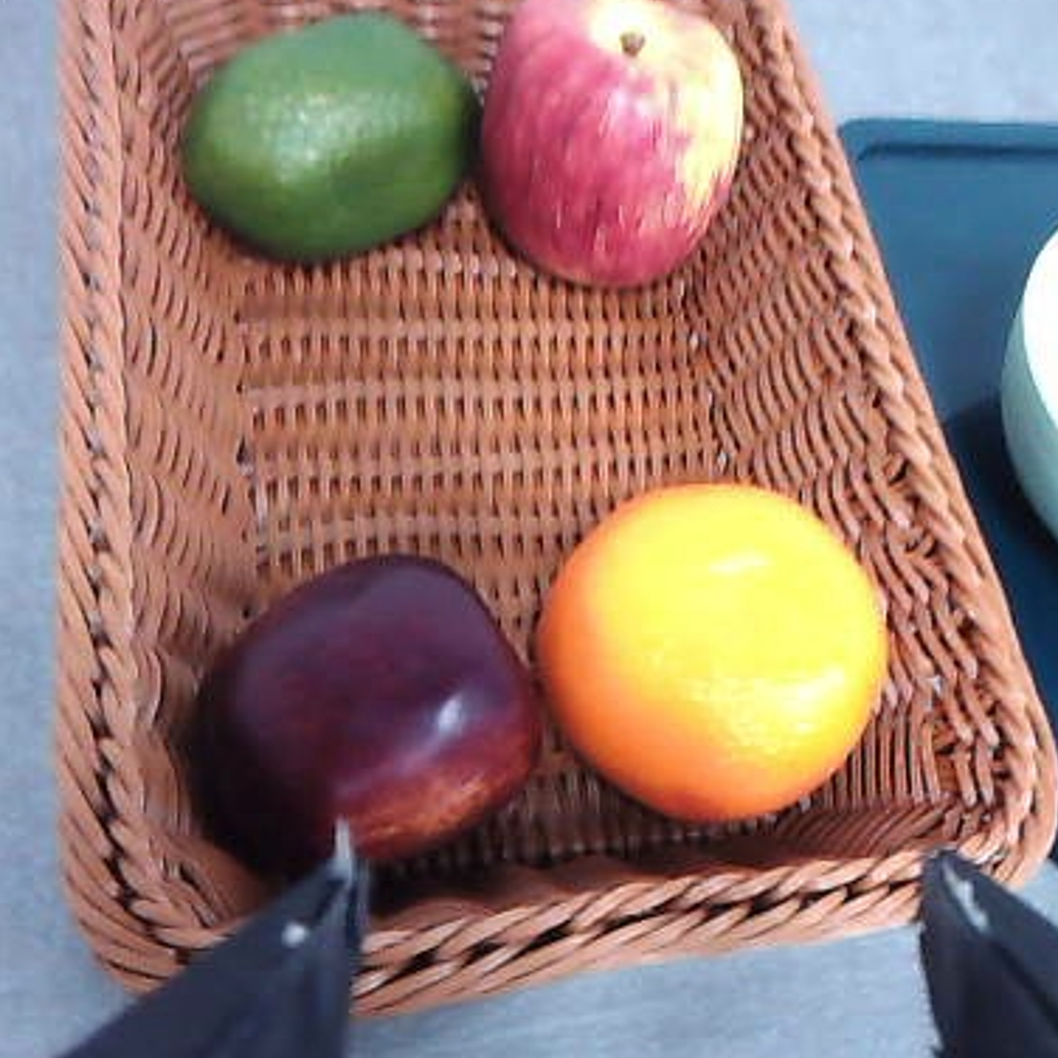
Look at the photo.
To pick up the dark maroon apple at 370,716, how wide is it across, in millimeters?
68

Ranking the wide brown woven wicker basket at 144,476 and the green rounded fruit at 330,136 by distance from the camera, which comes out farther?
green rounded fruit

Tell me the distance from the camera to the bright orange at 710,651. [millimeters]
262

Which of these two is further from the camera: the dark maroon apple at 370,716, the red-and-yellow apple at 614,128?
red-and-yellow apple

